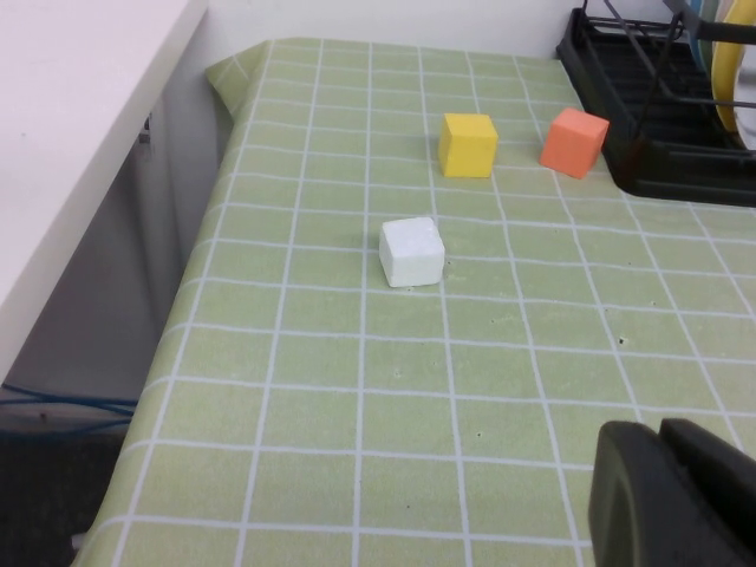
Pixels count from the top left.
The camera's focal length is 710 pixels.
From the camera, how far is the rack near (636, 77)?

roughly 72.1 cm

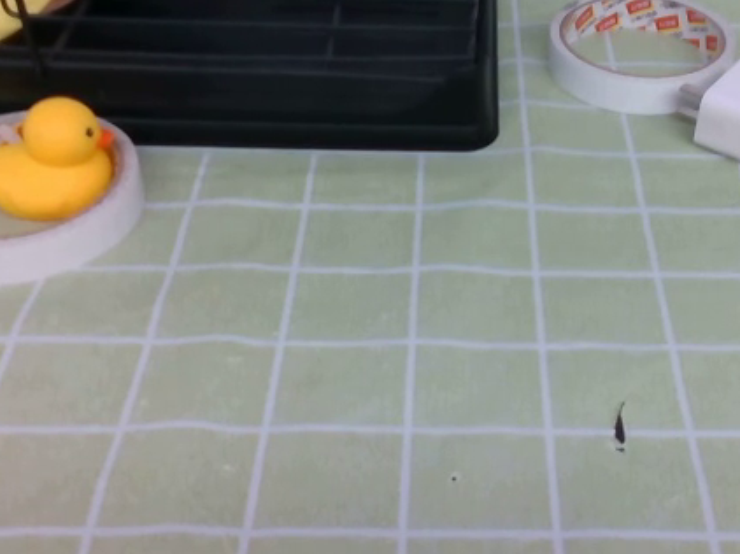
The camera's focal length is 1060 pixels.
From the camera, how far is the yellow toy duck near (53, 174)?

roughly 43.5 cm

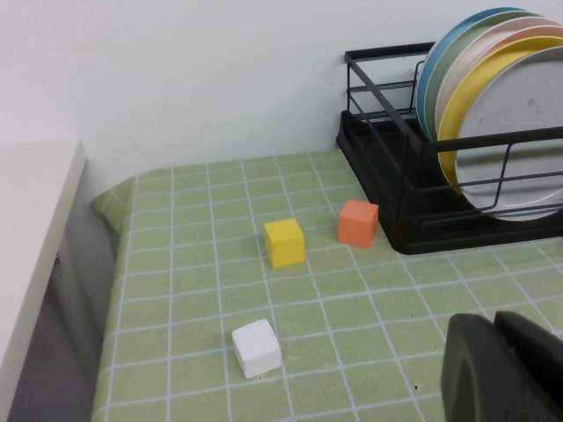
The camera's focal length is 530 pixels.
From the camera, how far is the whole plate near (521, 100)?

roughly 58.0 cm

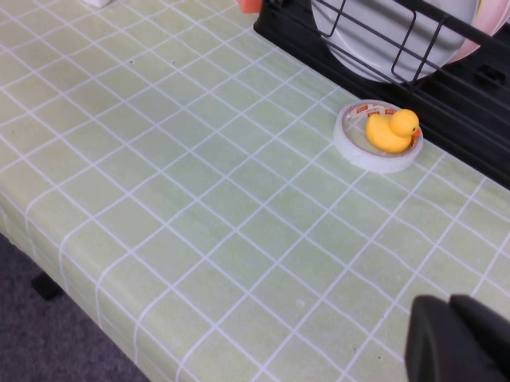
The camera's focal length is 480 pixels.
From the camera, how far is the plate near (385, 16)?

roughly 53.2 cm

